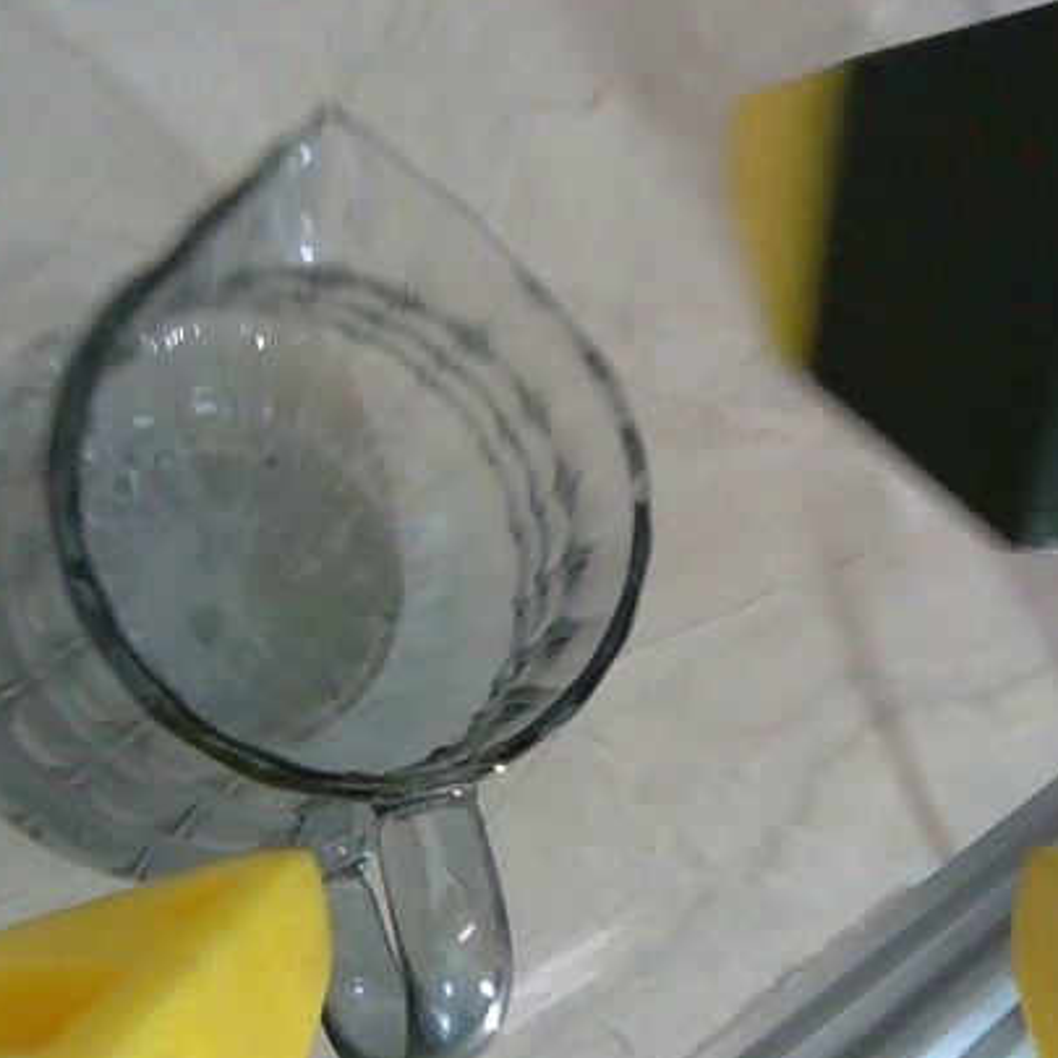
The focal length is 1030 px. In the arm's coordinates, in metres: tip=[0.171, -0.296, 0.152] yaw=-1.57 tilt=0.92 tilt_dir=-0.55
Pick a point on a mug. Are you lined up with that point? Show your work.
Mug: at (272, 549)
Where the gripper would land if lowered straight down: (456, 881)
Offset right in the picture ≈ -0.007 m
Offset up in the picture ≈ 0.061 m
Picture right, in the arm's axes = (cos(yaw), sin(yaw)) = (cos(-1.57), sin(-1.57)) = (0.001, -1.000)
Picture up, in the arm's axes = (-sin(yaw), cos(yaw)) = (1.000, 0.001)
Move = offset right × picture right + offset up × picture up = -0.007 × (0.001, -1.000) + 0.061 × (1.000, 0.001) = (0.061, 0.007) m
Goal = tip + move = (0.171, -0.296) + (0.061, 0.007) = (0.232, -0.289) m
Length of the move = √(0.061² + 0.007²) = 0.061 m
Lined up (within 0.02 m)? 0.061 ≥ 0.02, so no
